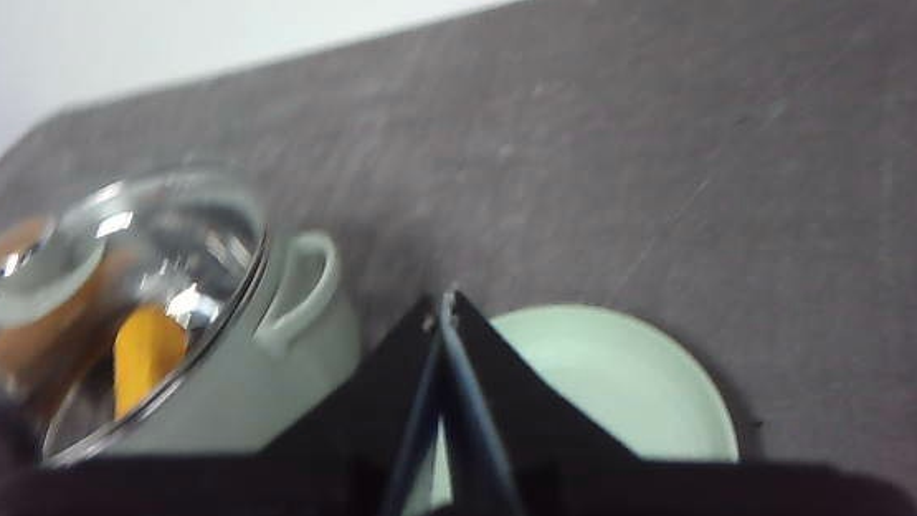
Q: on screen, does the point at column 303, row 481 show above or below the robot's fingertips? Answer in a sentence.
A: In the image, the point at column 303, row 481 is below the robot's fingertips.
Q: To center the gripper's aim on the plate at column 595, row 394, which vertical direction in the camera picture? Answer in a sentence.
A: Aiming the end effector at the plate at column 595, row 394 requires, in the camera image, a move down.
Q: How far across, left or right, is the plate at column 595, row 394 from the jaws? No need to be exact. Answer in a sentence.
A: The TCP must translate sideways to align with the plate at column 595, row 394, by 9 centimetres right.
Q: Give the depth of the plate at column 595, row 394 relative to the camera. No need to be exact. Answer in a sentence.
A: The camera's distance to the plate at column 595, row 394 comes out to 42 centimetres.
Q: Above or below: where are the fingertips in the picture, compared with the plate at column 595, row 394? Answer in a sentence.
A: In the picture, the fingertips are above the plate at column 595, row 394.
